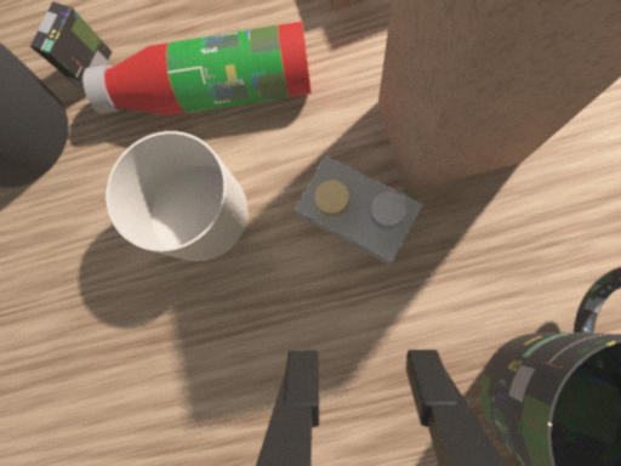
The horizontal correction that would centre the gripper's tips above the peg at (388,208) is 8 centimeters.
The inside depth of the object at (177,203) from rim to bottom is 5 centimeters.
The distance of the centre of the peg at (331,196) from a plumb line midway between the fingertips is 8 centimeters.
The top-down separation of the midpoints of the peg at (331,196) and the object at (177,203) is 9 centimeters.
